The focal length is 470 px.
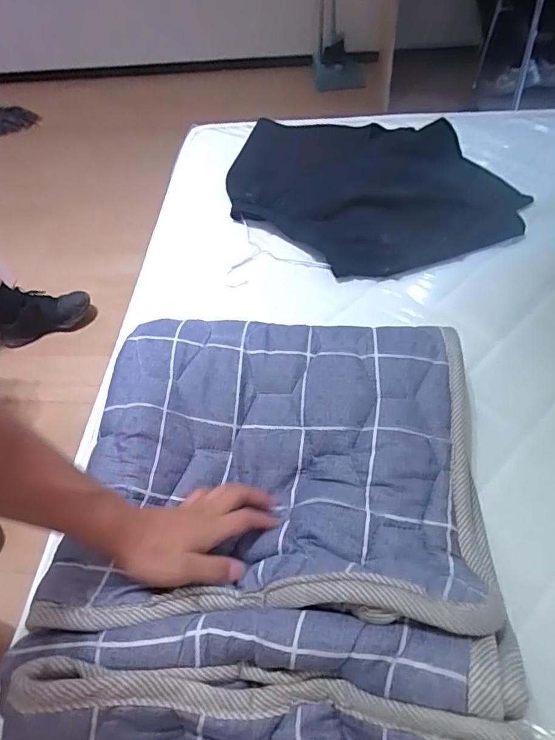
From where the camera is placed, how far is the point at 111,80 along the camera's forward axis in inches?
94.13

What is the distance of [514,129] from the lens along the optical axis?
0.958 metres

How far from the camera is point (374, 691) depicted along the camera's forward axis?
0.374 m

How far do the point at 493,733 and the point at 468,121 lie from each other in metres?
1.031

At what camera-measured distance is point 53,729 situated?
36.2 cm

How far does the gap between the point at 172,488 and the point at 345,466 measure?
0.193 m

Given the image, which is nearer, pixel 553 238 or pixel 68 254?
pixel 553 238

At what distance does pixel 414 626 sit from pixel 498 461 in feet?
0.855

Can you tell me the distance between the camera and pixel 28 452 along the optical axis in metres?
0.355

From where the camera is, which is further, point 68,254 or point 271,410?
point 68,254

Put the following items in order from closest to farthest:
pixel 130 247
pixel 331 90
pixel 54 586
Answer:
1. pixel 54 586
2. pixel 130 247
3. pixel 331 90

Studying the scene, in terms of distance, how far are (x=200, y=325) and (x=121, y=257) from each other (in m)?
1.308

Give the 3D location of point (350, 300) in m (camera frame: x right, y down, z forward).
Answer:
(0.117, -0.112, 0.759)

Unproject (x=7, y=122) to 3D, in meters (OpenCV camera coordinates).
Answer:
(-1.290, -1.183, 2.257)

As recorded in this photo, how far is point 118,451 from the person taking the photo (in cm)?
52.5

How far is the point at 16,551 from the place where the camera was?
1.164 meters

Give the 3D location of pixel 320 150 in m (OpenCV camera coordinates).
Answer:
(0.090, -0.454, 0.977)

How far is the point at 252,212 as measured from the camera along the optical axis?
0.854 meters

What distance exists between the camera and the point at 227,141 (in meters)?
1.035

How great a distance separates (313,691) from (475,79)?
2.354 meters

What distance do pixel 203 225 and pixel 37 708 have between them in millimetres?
1083

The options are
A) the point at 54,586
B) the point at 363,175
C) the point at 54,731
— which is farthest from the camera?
the point at 363,175

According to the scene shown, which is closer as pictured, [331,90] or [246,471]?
[246,471]
